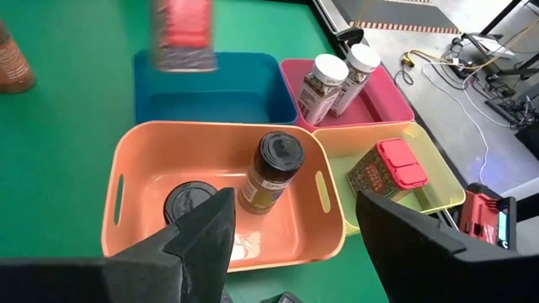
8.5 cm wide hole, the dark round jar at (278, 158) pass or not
Yes
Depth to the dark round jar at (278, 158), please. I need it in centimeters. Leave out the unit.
24.8
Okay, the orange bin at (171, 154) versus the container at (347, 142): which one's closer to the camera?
orange bin
